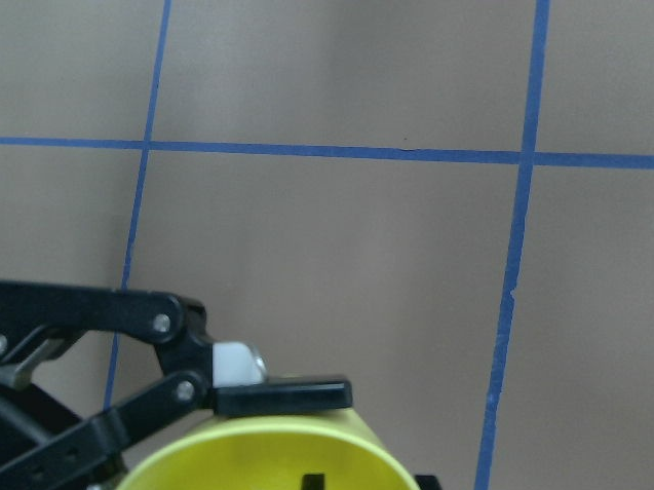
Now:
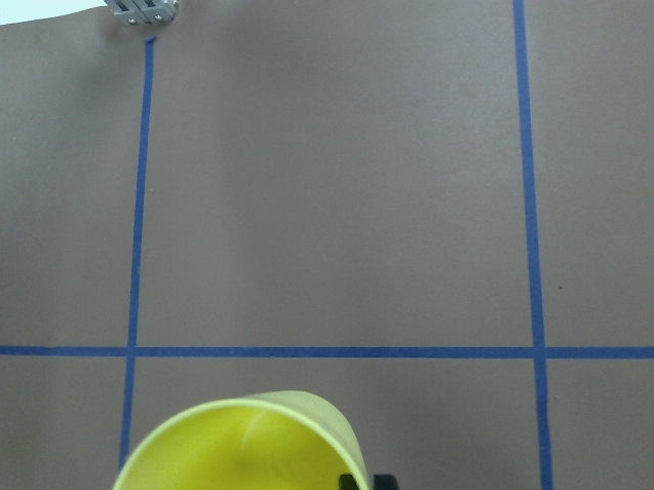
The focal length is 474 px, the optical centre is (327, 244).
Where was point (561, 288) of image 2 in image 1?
out of view
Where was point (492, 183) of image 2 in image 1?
out of view
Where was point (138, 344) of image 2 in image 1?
[535, 148]
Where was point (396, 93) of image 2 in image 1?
out of view
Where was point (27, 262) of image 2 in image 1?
[377, 45]
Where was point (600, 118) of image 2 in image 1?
out of view
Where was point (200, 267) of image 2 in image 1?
[647, 44]
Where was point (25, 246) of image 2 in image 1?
[374, 25]
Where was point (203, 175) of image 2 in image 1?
out of view
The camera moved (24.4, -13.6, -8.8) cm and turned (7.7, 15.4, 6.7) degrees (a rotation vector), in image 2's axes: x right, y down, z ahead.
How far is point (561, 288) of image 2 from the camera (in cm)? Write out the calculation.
Same point in image 1: out of view, so can't triangulate
Depth by eye ≈ 42.2 cm
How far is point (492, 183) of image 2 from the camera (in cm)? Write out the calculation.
Same point in image 1: out of view, so can't triangulate
Depth by eye ≈ 44.9 cm
